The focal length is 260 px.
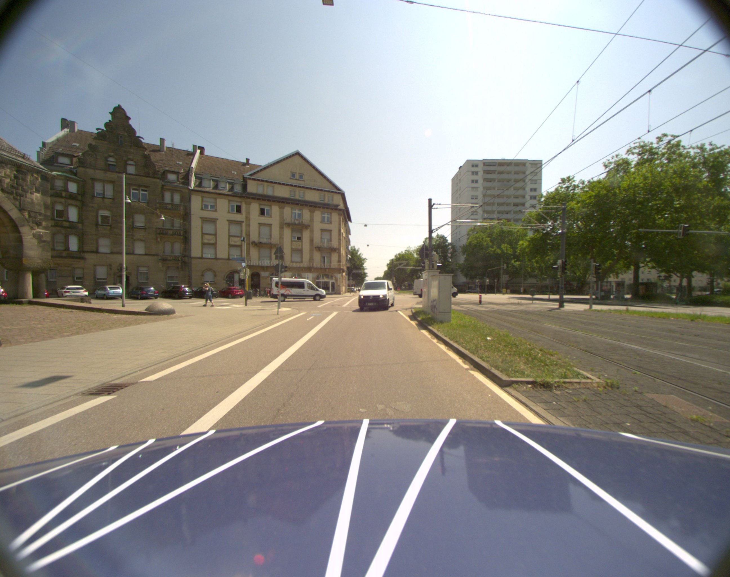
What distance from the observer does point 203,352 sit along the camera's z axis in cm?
705

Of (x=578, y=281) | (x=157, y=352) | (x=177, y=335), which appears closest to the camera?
(x=157, y=352)

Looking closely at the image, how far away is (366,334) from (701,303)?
3305 centimetres

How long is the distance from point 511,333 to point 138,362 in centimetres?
1015

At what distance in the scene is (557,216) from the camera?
119 feet

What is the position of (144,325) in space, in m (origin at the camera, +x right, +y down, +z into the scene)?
(-9.25, 1.44, 10.68)

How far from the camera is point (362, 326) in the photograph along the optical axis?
10.8 m

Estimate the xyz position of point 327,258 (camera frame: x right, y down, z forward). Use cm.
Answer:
(-702, -582, 4563)

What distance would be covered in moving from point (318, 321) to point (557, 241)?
133 feet

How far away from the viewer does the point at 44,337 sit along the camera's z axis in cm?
805

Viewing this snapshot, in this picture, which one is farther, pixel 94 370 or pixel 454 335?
pixel 454 335

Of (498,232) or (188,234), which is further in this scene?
(498,232)

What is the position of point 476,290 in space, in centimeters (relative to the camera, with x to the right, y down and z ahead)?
(3029, -22, 7056)

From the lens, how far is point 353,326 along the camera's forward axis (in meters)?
10.9

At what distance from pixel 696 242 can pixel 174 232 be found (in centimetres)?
6644

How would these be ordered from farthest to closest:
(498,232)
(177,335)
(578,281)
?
(578,281) > (498,232) > (177,335)

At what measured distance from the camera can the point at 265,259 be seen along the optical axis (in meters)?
41.5

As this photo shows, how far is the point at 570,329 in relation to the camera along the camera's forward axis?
9.13m

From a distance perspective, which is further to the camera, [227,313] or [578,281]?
[578,281]

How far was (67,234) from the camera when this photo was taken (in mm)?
30895

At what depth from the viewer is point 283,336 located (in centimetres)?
902

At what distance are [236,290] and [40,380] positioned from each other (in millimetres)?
31185

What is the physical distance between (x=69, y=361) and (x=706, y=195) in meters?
50.5
